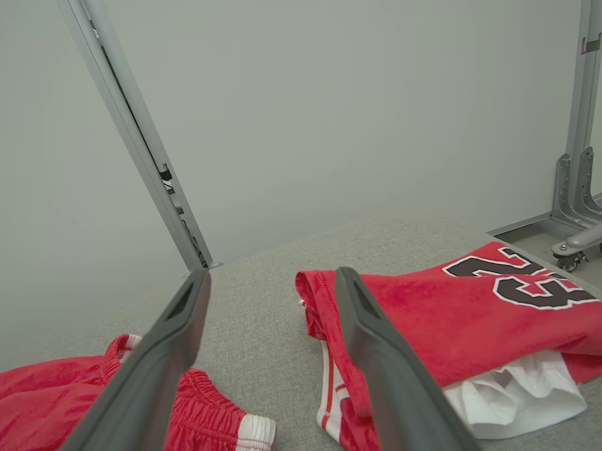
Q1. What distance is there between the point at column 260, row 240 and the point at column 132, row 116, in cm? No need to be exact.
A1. 39 centimetres

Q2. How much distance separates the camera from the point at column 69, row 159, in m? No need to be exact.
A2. 0.60 metres

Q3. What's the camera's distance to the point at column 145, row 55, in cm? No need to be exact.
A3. 59 centimetres

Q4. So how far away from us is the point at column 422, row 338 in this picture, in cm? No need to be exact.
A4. 21 centimetres

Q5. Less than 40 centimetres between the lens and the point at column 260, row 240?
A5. No

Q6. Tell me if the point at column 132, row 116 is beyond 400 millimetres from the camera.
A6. Yes

